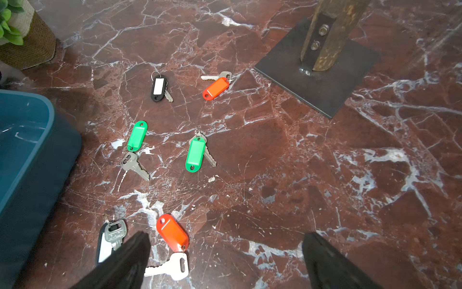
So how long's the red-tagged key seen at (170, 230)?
49mm
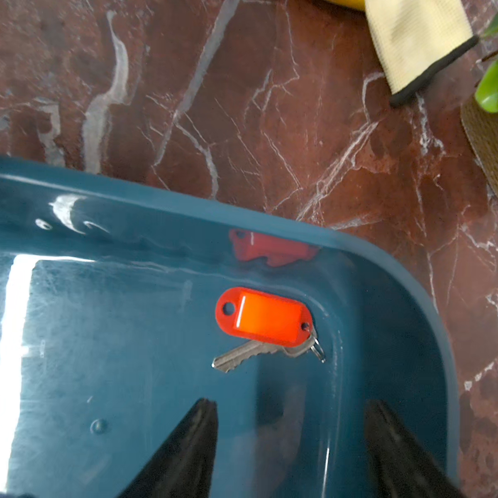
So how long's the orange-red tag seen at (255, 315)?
49mm
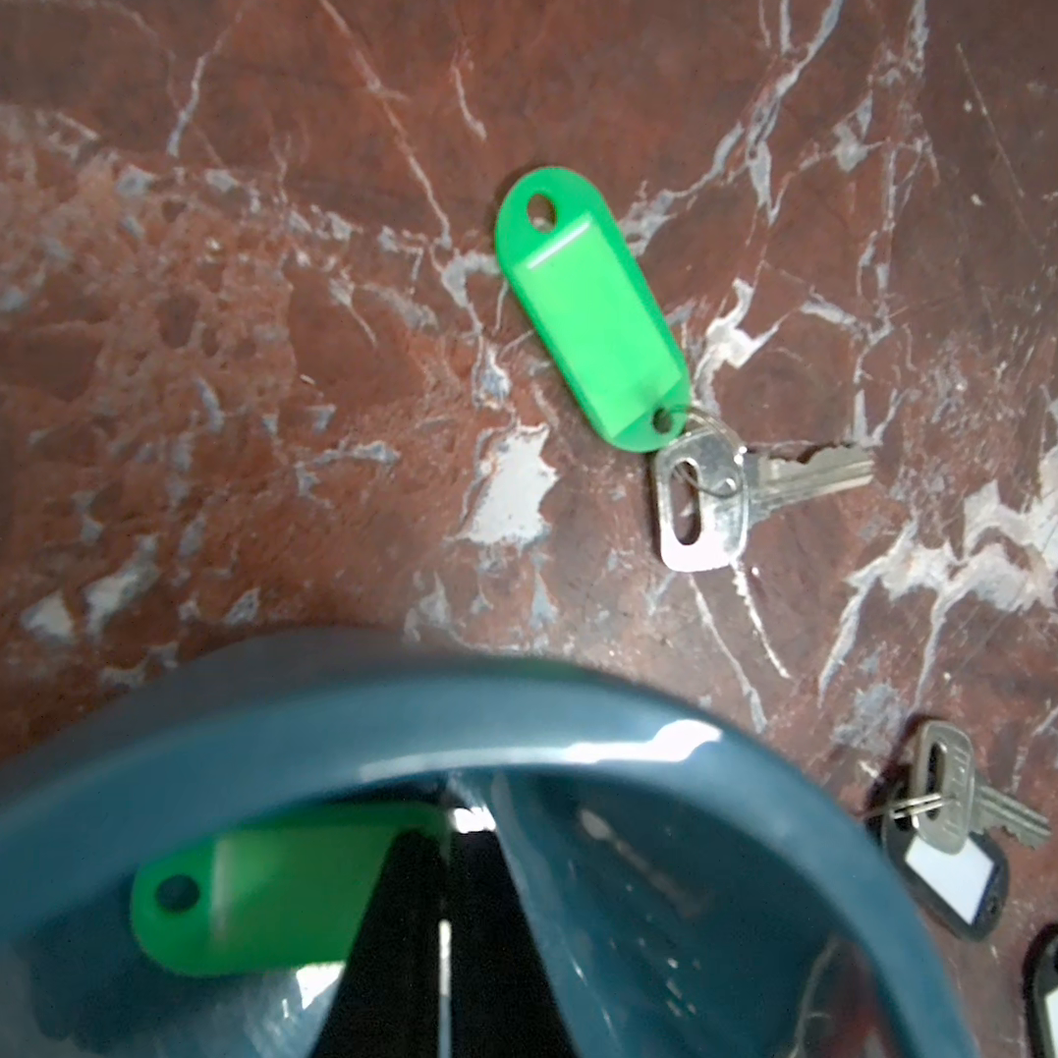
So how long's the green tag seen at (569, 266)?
49mm
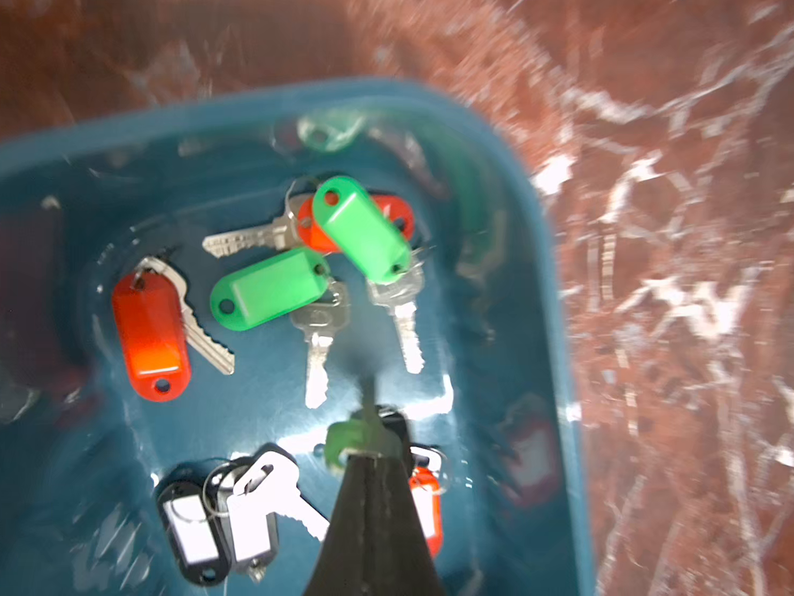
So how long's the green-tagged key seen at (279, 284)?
49mm
